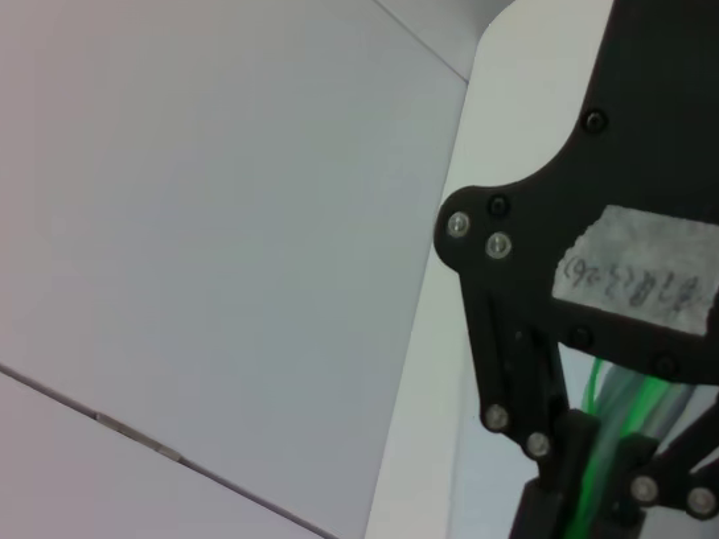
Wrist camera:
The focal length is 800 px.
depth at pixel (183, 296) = 418 mm.
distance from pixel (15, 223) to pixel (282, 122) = 172 mm.
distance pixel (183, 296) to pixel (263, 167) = 96 mm.
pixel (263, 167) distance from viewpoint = 467 mm.
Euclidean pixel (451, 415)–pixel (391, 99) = 221 mm.
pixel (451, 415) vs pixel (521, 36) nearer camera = Pixel (451, 415).
